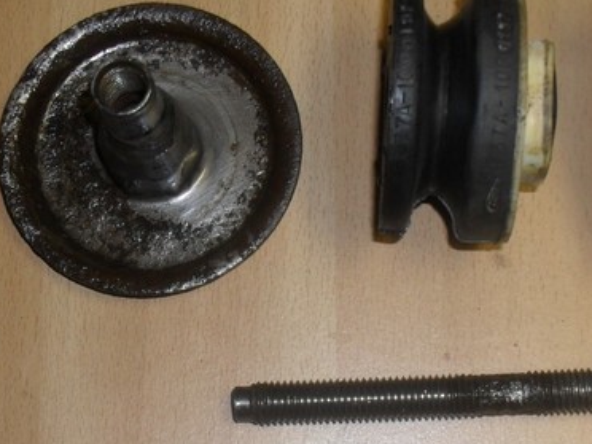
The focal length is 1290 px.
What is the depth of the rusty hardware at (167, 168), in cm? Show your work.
Opposite edges: (0, 151), (302, 151)
Real span ≈ 8.0 cm
Span in the image = 302 - 0 = 302 px
Depth = focal length · real span / span in the image = 1290 · 8.0 / 302 = 34.2 cm
